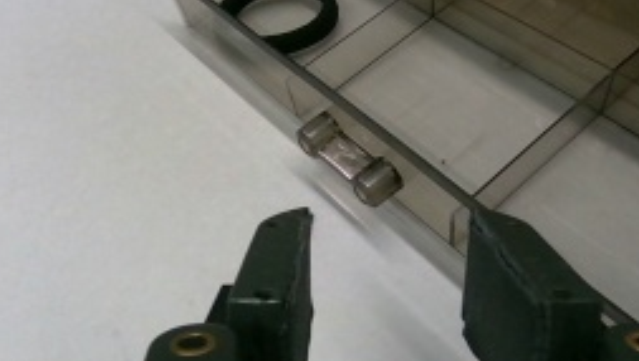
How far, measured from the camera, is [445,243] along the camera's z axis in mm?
153

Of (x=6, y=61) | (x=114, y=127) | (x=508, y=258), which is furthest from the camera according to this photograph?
(x=6, y=61)

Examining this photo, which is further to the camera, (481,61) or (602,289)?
(481,61)

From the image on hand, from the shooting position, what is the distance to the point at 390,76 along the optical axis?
195 mm

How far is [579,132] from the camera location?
165mm

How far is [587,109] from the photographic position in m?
0.16

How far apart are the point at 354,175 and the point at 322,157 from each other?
13 mm

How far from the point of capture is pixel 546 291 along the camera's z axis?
0.07 m

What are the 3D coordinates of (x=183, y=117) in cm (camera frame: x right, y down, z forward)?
(-4.9, -2.2, 20.1)

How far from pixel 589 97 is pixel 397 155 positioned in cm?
6.1

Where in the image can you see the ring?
[281,8]

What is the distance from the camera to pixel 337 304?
14.8 centimetres

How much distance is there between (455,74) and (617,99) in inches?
2.04

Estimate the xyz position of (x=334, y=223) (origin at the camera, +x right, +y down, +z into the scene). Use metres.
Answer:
(0.005, 0.013, 0.163)

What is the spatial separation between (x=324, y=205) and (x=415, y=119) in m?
0.04

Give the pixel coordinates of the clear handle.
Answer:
(352,162)

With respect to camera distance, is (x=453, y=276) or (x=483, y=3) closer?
(x=453, y=276)

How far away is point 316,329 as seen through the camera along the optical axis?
0.473ft

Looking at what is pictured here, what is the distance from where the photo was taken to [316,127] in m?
0.16
